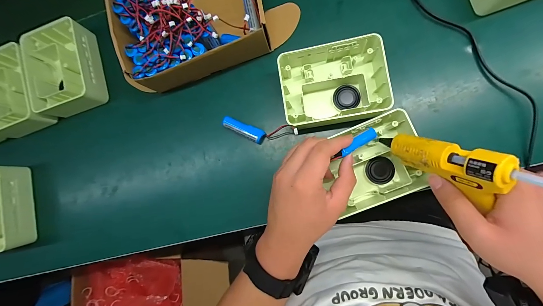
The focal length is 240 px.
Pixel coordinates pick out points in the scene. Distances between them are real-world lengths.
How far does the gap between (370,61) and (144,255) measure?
83.3 centimetres

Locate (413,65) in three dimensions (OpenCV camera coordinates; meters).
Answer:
(0.209, -0.129, 0.357)

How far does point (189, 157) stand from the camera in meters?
0.400

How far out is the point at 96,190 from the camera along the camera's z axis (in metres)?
0.428

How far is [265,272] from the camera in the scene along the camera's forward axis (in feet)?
0.967

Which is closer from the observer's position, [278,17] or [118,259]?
[278,17]

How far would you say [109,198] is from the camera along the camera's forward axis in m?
0.423

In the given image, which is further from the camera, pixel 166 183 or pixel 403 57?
pixel 166 183

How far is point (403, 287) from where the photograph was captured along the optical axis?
31.5 cm

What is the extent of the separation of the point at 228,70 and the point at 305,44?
0.130m

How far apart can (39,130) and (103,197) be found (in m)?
0.171

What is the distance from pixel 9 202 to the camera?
404 mm

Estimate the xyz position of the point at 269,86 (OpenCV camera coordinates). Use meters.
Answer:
(-0.002, -0.105, 0.385)

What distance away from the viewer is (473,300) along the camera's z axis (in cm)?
35.2

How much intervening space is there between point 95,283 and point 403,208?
99.1cm

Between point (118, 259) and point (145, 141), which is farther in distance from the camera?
point (118, 259)

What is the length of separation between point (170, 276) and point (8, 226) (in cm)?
53.8

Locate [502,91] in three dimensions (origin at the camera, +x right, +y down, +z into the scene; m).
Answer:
(0.321, -0.086, 0.336)

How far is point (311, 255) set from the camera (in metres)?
0.336

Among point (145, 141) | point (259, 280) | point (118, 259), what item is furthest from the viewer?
point (118, 259)

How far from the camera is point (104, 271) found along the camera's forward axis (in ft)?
2.689

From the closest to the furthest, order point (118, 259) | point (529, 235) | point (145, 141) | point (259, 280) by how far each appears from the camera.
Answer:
1. point (529, 235)
2. point (259, 280)
3. point (145, 141)
4. point (118, 259)

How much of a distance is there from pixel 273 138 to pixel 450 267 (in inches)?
13.41
